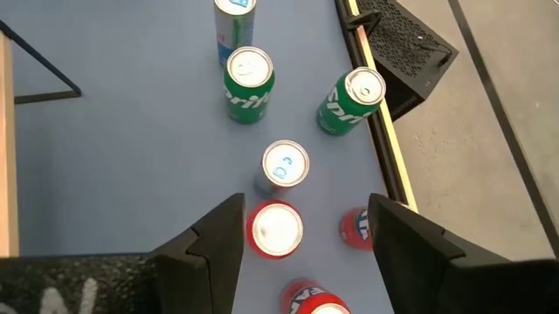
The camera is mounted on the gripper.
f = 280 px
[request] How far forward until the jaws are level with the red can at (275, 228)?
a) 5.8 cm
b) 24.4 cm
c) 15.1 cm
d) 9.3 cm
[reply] c
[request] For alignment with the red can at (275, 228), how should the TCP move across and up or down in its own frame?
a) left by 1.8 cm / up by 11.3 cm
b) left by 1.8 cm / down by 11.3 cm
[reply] b
